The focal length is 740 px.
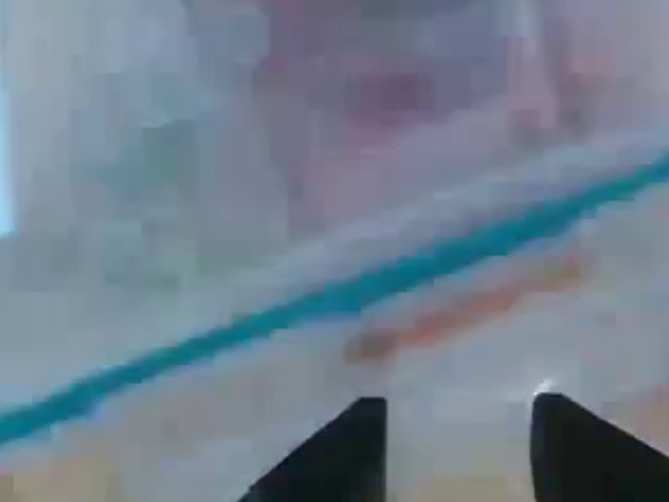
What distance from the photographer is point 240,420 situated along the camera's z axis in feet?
0.698

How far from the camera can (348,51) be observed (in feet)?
0.836

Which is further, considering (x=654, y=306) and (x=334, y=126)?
(x=334, y=126)

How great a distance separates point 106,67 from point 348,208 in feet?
0.350

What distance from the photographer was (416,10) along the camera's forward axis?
25.6cm

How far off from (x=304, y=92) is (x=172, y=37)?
56 mm

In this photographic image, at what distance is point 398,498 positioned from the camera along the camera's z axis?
0.639 feet

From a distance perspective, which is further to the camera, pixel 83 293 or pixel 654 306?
pixel 83 293

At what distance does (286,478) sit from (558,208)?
162 millimetres

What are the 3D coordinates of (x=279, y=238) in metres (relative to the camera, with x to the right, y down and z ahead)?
(-0.016, -0.004, 0.233)

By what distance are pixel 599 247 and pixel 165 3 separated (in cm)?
17.6

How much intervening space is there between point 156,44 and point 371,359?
140 millimetres

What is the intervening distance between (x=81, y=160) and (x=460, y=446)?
0.519ft

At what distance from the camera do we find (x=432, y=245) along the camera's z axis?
8.70 inches

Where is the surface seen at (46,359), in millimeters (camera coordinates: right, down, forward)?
(-88, 34, 234)

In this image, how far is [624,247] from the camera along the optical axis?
0.683 feet

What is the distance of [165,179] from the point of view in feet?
0.821

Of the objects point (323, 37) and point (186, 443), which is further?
point (323, 37)

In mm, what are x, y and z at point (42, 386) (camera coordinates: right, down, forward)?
(-88, 42, 230)

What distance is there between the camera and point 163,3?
0.914 ft

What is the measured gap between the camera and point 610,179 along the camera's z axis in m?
0.217
